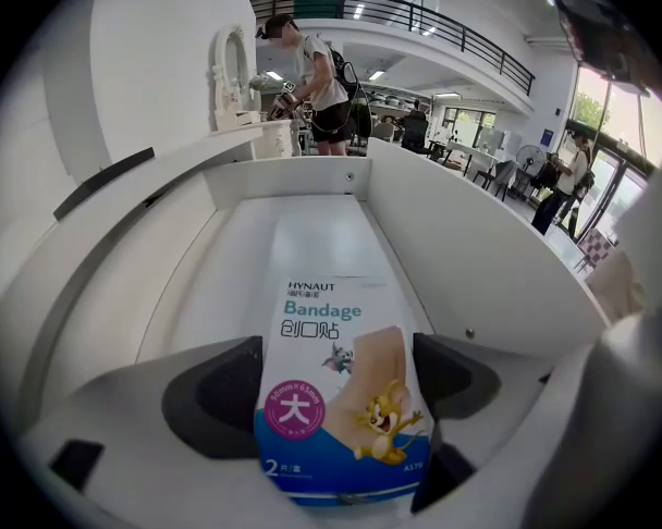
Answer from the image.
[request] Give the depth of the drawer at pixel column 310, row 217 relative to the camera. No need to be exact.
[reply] 22 cm
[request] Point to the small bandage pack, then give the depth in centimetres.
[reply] column 339, row 384, 8 cm
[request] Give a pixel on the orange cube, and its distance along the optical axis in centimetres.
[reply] Orange cube not found
